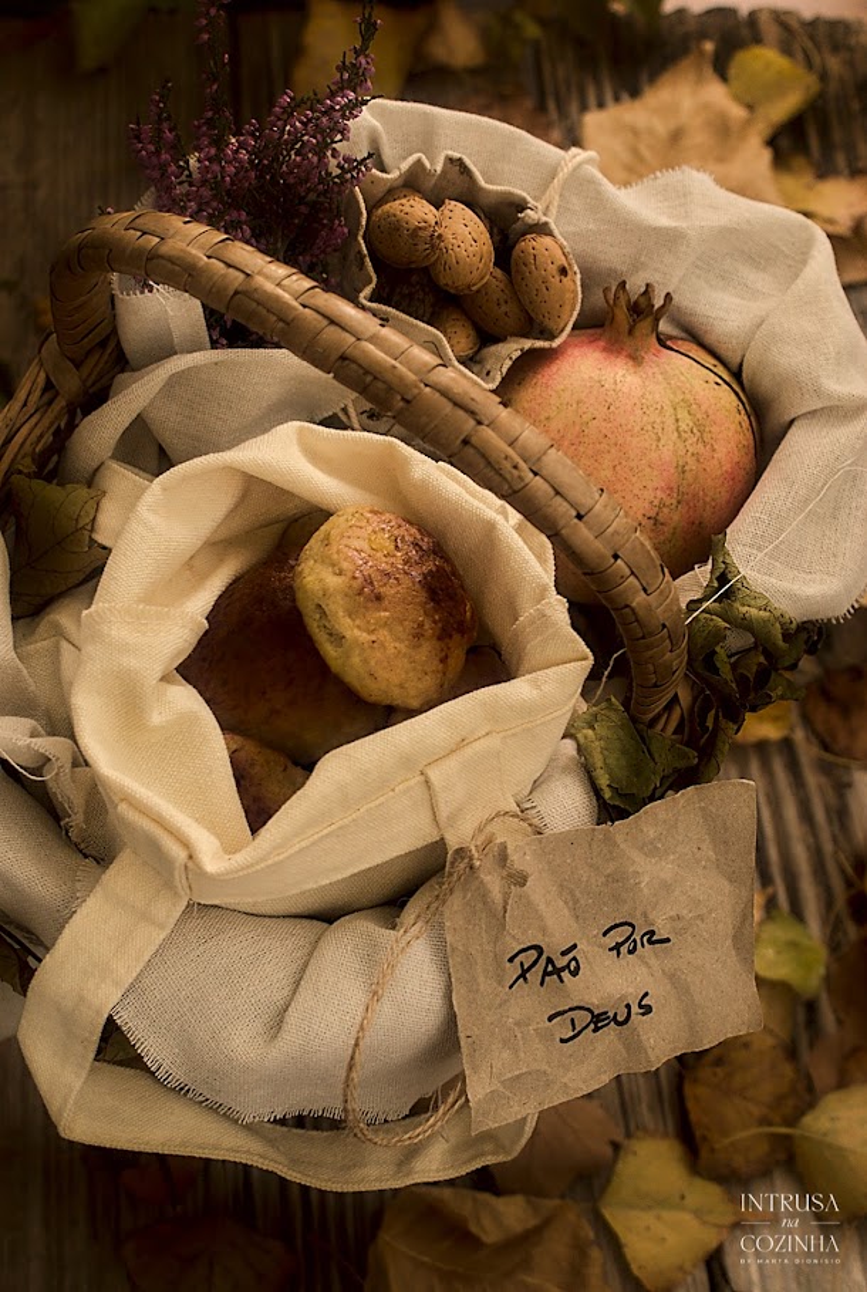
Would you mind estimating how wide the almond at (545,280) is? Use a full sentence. The real-world width of the almond at (545,280) is close to 0.023 m.
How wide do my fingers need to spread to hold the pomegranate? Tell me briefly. The pomegranate is approximately 0.093 m in width.
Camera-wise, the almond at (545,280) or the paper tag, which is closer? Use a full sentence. Between the almond at (545,280) and the paper tag, the lens is nearest to the paper tag.
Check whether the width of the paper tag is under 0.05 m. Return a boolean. false
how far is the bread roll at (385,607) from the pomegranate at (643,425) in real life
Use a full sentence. The vector from the pomegranate at (643,425) to the bread roll at (385,607) has a length of 0.161 m.
